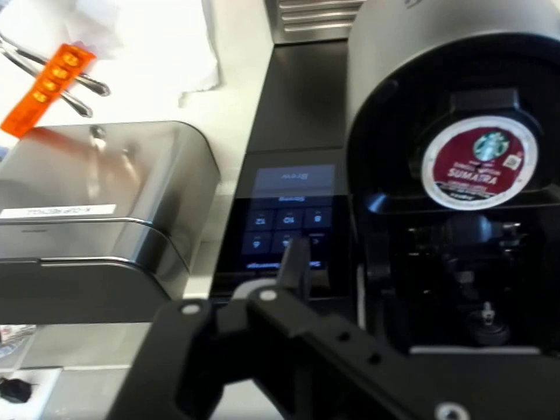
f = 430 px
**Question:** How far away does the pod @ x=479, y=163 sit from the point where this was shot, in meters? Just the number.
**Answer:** 0.189

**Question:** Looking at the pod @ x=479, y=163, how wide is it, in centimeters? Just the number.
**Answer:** 5.1

